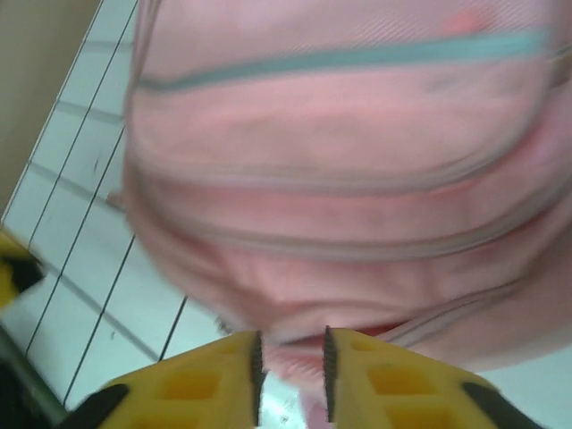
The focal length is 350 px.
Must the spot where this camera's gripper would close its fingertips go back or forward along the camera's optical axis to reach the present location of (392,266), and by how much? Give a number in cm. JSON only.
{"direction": "forward", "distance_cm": 7.0}

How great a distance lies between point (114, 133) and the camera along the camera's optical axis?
435 mm

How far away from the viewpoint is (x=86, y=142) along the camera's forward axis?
1.526 ft

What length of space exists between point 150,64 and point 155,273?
7.53 inches

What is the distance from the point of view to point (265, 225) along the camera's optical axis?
187 millimetres

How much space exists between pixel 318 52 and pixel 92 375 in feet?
1.187

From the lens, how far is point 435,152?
0.472 feet

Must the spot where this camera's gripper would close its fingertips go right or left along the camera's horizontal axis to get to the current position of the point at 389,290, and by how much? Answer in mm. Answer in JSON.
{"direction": "right", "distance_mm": 46}

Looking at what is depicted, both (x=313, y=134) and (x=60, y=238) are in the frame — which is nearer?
(x=313, y=134)

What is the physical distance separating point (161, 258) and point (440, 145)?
176 millimetres

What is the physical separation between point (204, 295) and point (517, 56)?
0.621 ft

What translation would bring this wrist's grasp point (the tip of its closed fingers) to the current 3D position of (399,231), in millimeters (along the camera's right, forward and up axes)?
(49, 66, 28)

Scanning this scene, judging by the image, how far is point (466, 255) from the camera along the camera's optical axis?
151mm

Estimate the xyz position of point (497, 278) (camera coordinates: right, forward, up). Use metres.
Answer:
(0.089, 0.147, -0.025)

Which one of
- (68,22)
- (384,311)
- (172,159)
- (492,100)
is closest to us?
(492,100)

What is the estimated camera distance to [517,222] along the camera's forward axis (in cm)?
14.1

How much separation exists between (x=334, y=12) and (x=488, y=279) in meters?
0.137

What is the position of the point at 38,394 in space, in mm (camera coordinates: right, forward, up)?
(-266, 377, -190)

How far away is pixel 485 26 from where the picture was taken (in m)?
0.134

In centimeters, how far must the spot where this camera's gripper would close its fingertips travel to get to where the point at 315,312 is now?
8.6

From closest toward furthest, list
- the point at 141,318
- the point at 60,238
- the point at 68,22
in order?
the point at 141,318, the point at 60,238, the point at 68,22

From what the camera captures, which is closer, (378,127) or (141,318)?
(378,127)

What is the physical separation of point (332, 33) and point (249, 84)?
0.154ft

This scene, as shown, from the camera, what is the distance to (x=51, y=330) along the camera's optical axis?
400 mm

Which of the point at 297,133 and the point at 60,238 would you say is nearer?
the point at 297,133

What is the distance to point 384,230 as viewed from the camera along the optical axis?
6.34 inches

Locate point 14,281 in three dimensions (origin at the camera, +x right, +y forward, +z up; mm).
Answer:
(-119, 154, -28)
